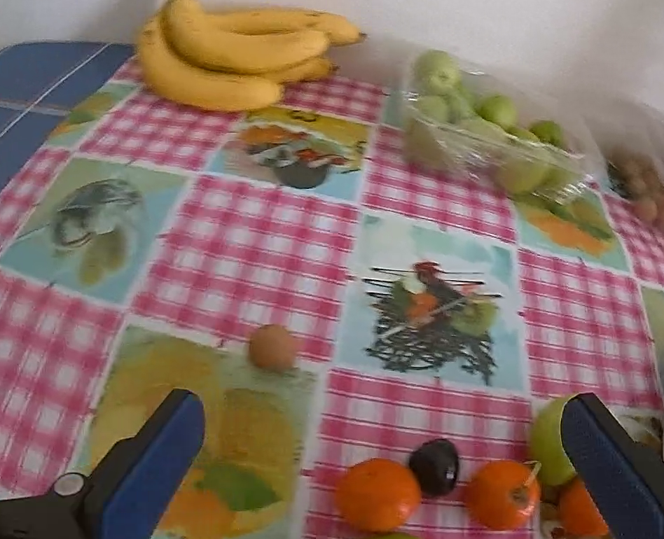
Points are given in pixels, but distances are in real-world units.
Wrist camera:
Calculate the distance from pixel (x=89, y=409) to pixel (x=215, y=244).
=> about 0.132 m
pixel (x=589, y=537) vs pixel (x=121, y=25), which is further away
=> pixel (x=121, y=25)
In this photo, does pixel (x=237, y=363) lie less than 0.1 m from the point the shot was taken from? Yes or no?
=> no
